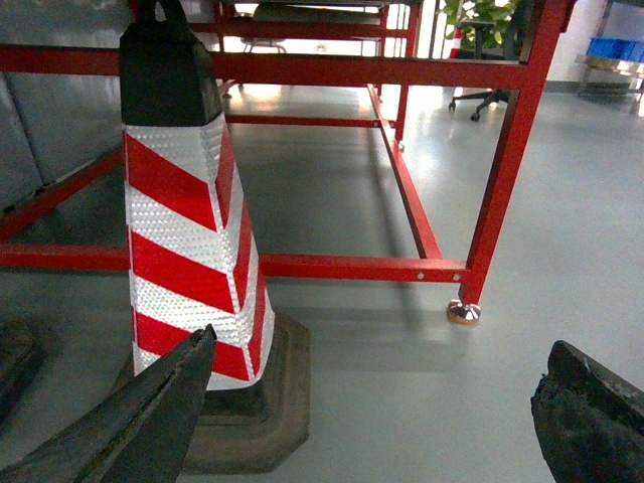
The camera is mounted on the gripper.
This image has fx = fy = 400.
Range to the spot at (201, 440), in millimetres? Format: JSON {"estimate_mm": 648}
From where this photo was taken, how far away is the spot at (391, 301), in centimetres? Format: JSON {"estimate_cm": 101.9}
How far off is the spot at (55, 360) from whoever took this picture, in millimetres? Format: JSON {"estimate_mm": 807}
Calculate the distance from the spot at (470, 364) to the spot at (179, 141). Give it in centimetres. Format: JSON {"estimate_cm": 70.7}
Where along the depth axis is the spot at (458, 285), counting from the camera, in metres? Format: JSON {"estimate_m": 1.085}
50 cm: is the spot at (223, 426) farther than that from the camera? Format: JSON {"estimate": true}
